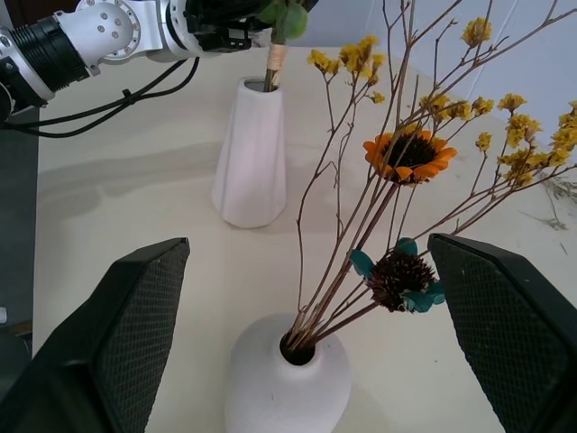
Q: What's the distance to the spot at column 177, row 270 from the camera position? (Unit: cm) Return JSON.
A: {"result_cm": 9.2}
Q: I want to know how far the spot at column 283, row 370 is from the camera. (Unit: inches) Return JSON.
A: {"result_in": 7.0}
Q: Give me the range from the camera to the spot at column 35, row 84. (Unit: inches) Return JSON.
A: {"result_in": 11.3}
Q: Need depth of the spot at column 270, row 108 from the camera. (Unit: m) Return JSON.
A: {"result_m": 0.303}
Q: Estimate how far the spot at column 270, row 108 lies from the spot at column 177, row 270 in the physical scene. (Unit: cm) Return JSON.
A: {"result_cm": 23.6}
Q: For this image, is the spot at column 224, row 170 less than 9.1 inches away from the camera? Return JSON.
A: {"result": false}
